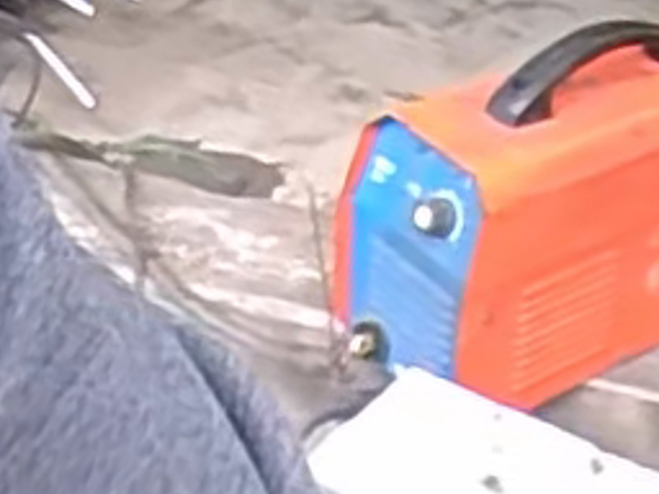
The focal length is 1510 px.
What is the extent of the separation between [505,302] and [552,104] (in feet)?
0.45

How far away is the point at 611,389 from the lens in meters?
1.12

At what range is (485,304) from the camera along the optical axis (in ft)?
3.25

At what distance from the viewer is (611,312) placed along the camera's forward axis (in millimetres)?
1075

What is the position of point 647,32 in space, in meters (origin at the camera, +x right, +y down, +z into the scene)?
(0.227, -0.154, 1.059)

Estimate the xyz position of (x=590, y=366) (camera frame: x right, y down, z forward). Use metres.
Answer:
(0.190, 0.088, 1.095)

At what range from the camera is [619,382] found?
43.90 inches

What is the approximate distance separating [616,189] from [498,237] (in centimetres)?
10.0

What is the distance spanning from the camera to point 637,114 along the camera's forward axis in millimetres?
1049

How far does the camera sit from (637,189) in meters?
1.02

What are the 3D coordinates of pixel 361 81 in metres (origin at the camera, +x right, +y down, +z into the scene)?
(0.049, -0.254, 2.306)

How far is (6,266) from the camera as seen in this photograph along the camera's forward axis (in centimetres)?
18.8

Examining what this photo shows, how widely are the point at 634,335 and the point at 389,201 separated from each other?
217 mm

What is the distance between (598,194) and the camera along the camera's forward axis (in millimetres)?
991

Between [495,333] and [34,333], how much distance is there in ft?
2.75

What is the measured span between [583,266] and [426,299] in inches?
4.33

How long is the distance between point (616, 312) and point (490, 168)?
0.18 m

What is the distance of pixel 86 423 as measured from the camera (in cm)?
18.6
